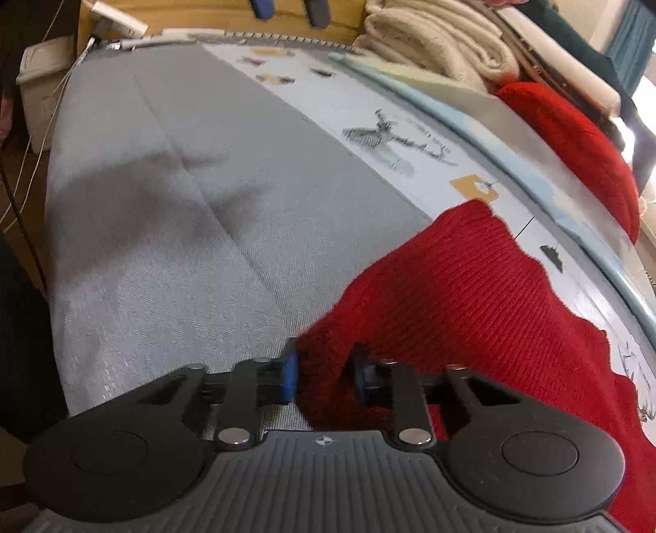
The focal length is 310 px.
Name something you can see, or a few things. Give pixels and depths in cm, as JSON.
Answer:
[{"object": "red knit garment", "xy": [471, 295], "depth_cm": 17.5}]

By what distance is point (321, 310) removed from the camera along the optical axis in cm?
20.2

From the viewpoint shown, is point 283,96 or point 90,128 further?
point 283,96

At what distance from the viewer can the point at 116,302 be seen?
0.153 m

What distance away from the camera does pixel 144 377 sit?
134 millimetres

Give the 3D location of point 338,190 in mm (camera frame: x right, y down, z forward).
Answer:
(13, -84, 301)

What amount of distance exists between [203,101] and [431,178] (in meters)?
0.339

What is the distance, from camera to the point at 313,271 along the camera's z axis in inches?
8.76

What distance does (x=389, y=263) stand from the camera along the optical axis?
0.171m

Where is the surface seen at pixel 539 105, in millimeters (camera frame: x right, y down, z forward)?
(557, -441, 562)

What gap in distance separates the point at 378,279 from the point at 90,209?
22.3 cm

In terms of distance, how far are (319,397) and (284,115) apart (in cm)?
38.5

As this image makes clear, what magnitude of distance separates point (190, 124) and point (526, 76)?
95.6 cm

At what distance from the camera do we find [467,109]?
0.665m

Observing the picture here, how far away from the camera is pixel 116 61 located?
1.357 feet

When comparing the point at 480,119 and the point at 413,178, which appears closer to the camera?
the point at 413,178

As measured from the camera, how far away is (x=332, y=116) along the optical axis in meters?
0.436

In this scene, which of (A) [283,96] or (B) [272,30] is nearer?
(A) [283,96]
